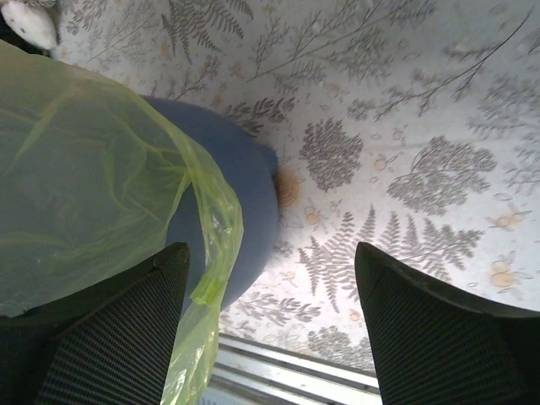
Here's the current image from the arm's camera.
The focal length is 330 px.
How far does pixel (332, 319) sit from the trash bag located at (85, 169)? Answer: The estimated distance from pixel (332, 319) to the trash bag located at (85, 169) is 27.1 cm.
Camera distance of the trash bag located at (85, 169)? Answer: Looking through the camera, the trash bag located at (85, 169) is about 13.5 cm away.
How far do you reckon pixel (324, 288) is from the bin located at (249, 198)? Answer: Going straight from pixel (324, 288) to the bin located at (249, 198) covers 13.9 cm.
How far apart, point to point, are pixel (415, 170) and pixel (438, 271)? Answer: The segment joining pixel (415, 170) and pixel (438, 271) has a length of 8.3 cm.
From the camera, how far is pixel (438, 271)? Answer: In camera coordinates, pixel (438, 271) has a depth of 26.2 cm.
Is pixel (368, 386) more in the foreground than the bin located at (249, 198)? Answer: no
